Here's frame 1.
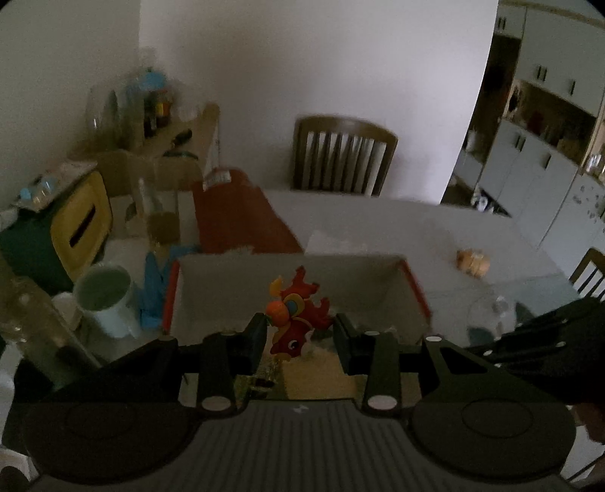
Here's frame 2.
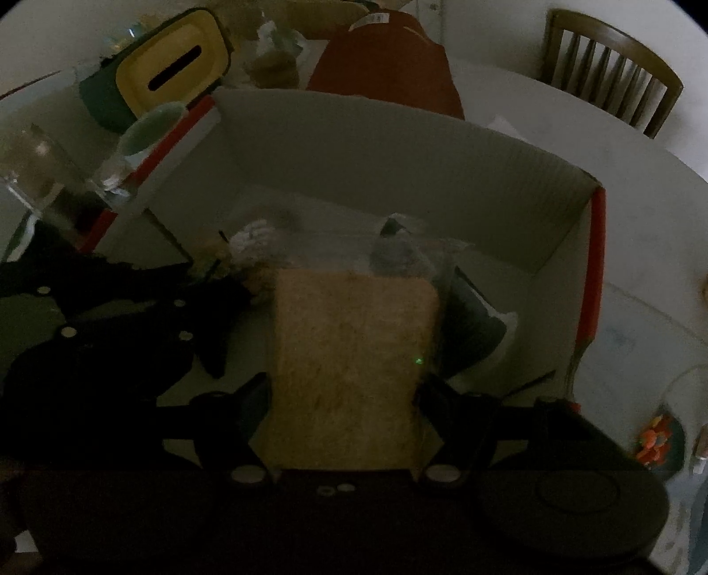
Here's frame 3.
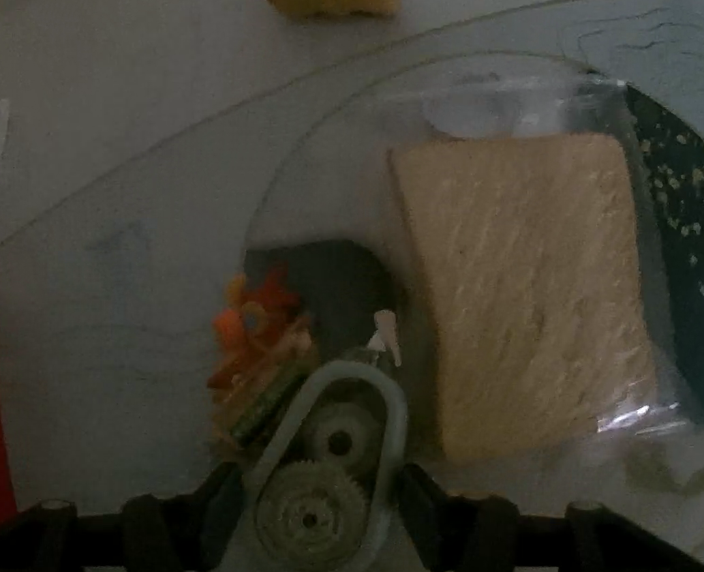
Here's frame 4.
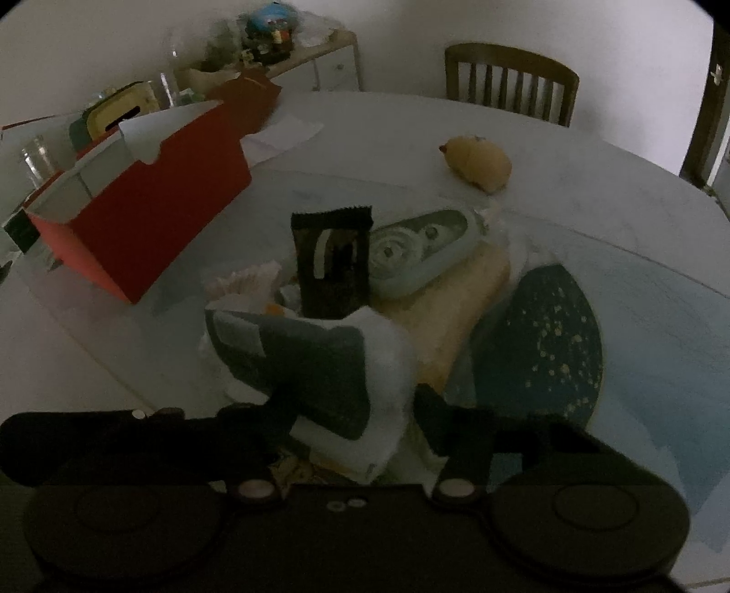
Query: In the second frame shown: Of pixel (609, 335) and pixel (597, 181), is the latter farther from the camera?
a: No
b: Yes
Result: a
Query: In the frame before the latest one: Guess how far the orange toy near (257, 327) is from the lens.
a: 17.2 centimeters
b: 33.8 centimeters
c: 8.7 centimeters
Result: a
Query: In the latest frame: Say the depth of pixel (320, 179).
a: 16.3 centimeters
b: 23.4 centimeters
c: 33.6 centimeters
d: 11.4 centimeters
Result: c
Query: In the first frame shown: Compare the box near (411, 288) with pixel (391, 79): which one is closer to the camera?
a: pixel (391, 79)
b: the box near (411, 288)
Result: b
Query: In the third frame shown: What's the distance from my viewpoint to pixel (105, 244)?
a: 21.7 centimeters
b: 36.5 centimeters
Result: a
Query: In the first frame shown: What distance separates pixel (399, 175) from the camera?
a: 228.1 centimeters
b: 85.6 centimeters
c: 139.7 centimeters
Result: c
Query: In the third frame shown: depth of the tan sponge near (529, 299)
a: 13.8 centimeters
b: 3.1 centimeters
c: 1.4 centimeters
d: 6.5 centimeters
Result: a
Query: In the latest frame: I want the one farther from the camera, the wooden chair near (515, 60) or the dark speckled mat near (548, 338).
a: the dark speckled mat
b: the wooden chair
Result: b
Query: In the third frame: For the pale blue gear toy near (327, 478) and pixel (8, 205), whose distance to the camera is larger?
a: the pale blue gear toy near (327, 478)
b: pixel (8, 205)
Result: b
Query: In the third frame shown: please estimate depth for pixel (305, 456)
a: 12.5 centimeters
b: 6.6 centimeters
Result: a
